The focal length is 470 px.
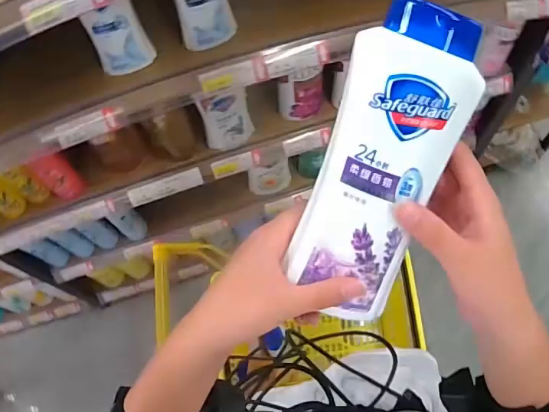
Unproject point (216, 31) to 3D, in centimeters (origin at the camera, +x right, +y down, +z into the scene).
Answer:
(-7.9, -24.4, 62.6)

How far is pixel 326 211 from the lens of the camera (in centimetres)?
28.1

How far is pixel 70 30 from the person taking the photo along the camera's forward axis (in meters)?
0.608

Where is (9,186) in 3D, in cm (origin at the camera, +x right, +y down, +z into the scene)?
(-47.1, -3.6, 74.5)

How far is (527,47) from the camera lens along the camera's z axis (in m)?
0.825

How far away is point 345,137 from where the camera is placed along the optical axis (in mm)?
262

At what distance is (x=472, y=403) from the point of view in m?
0.339

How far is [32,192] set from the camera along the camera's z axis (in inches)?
31.80

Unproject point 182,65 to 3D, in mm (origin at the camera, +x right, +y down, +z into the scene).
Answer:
(-129, -201, 640)

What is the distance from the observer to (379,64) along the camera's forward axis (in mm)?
243

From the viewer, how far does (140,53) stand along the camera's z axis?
1.984ft

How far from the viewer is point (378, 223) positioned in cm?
27.2
